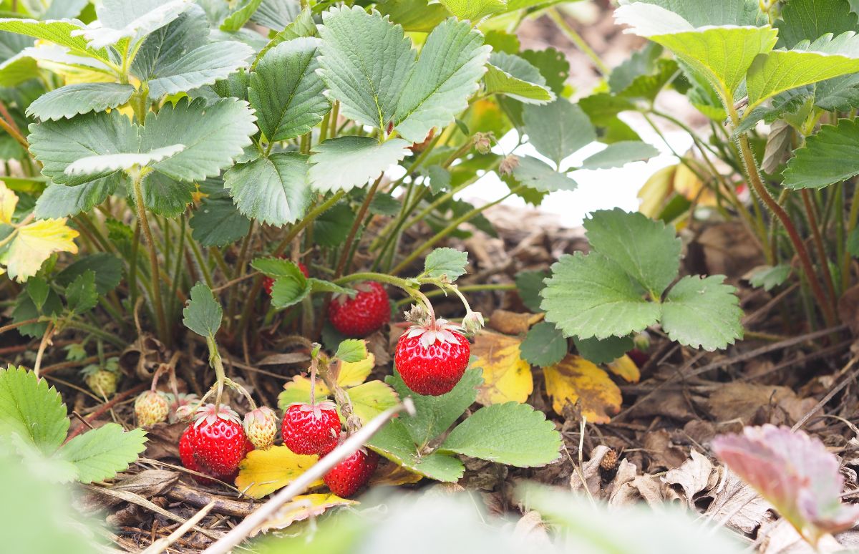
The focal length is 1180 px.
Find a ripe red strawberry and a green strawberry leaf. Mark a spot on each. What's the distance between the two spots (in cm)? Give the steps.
Ripe red strawberry: pixel (214, 443), depth ≈ 44.6 cm
Green strawberry leaf: pixel (364, 64), depth ≈ 44.4 cm
Offset across the image ≈ 15.4 cm
Depth offset = 44.6 - 44.4 = 0.2 cm
Total distance = sqrt(offset across the image^2 + depth offset^2) = sqrt(15.4^2 + 0.2^2) = 15.4 cm
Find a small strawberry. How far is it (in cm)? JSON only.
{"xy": [432, 357], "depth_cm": 43.7}
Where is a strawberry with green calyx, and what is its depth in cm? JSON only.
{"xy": [311, 419], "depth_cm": 44.1}
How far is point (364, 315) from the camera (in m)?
0.526
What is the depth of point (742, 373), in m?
0.579
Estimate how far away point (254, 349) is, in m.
0.550
